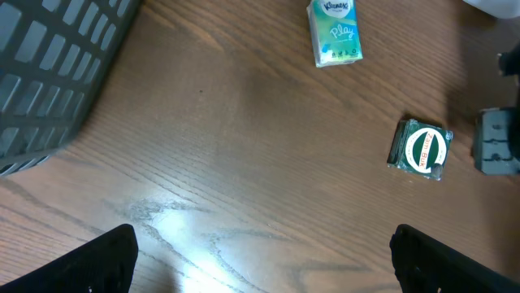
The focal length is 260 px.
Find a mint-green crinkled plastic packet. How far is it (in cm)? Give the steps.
Pixel: (336, 45)
Endpoints: (311, 34), (356, 27)
Span in the image = sqrt((356 - 311)**2 + (34 - 27)**2) = 46 px
Real span ~ 5.1 cm
Distance from the camera = focal length * real span / span in the image = 260 * 5.1 / 46 = 28.8 cm
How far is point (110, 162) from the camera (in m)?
0.31
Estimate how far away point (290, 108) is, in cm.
32.8
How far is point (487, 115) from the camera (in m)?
0.26
